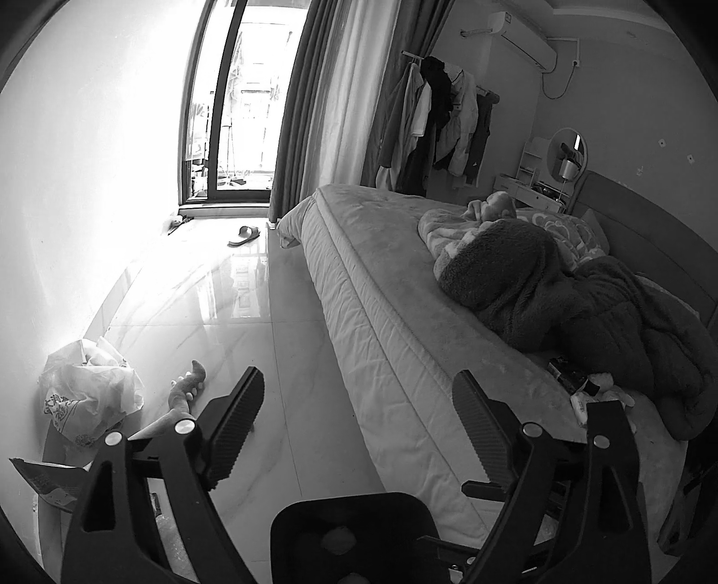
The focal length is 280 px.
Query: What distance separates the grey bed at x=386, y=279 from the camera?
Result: ~20.4 inches
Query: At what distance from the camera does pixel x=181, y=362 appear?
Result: ~29.0 inches
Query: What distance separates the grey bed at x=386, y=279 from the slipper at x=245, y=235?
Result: ~50.6 inches
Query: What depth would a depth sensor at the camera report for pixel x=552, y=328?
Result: ~13.7 inches
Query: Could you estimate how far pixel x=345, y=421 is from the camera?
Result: ~27.8 inches
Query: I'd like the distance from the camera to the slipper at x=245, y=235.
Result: ~60.1 inches
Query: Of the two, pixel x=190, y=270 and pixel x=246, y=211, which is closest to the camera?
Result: pixel x=190, y=270
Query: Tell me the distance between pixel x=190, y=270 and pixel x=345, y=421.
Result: ~40.1 inches
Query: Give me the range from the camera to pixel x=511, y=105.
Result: ~70.2 inches
